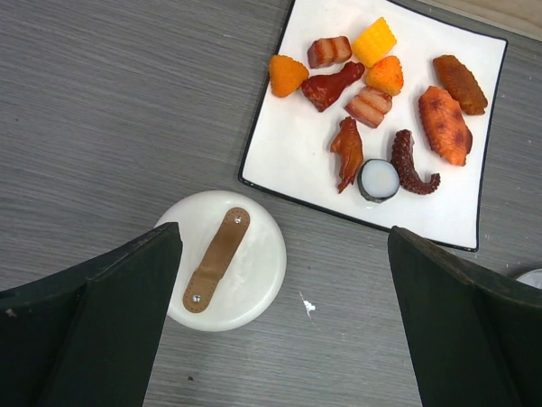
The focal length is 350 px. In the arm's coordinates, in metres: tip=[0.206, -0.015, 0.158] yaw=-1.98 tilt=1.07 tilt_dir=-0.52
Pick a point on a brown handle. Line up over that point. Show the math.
Brown handle: pixel (222, 261)
Spot straight below the gripper: (253, 242)
Offset right in the picture ≈ -0.023 m
Offset up in the picture ≈ -0.014 m
Picture right, in the arm's axes = (cos(yaw), sin(yaw)) = (cos(-1.98), sin(-1.98)) = (-0.398, -0.917)
Picture up, in the arm's axes = (-sin(yaw), cos(yaw)) = (0.917, -0.398)
Move = offset right × picture right + offset up × picture up = -0.023 × (-0.398, -0.917) + (-0.014) × (0.917, -0.398) = (-0.004, 0.027) m
Goal = tip + move = (0.206, -0.015) + (-0.004, 0.027) = (0.202, 0.012) m
Length of the move = √((-0.004)² + 0.027²) = 0.027 m
Already lined up (within 0.02 m)? 0.027 ≥ 0.02, so no
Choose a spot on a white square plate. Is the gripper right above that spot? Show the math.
White square plate: pixel (307, 153)
Spot straight below the gripper: (253, 242)
Offset right in the picture ≈ 0.044 m
Offset up in the picture ≈ 0.075 m
Picture right, in the arm's axes = (cos(yaw), sin(yaw)) = (cos(-1.98), sin(-1.98)) = (-0.398, -0.917)
Picture up, in the arm's axes = (-sin(yaw), cos(yaw)) = (0.917, -0.398)
Move = offset right × picture right + offset up × picture up = 0.044 × (-0.398, -0.917) + 0.075 × (0.917, -0.398) = (0.051, -0.070) m
Goal = tip + move = (0.206, -0.015) + (0.051, -0.070) = (0.257, -0.085) m
Length of the move = √(0.051² + (-0.070)²) = 0.087 m
Lined up (within 0.02 m)? 0.087 ≥ 0.02, so no
